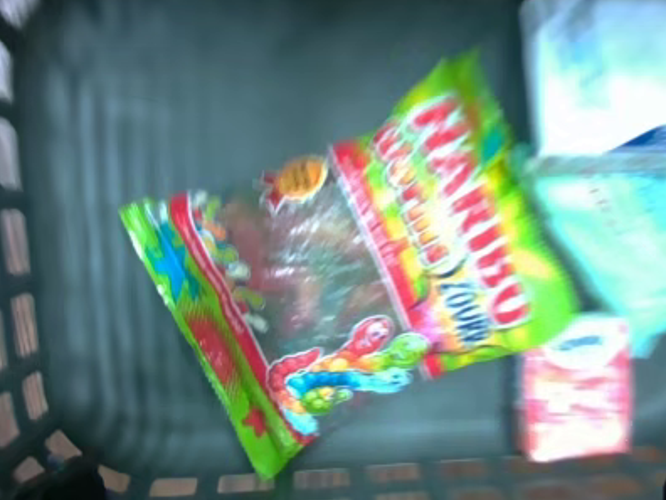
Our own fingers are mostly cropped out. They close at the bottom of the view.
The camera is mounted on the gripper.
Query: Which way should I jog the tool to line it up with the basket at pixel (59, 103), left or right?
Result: Left.
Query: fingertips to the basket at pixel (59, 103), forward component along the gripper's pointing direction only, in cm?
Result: 17.3 cm.
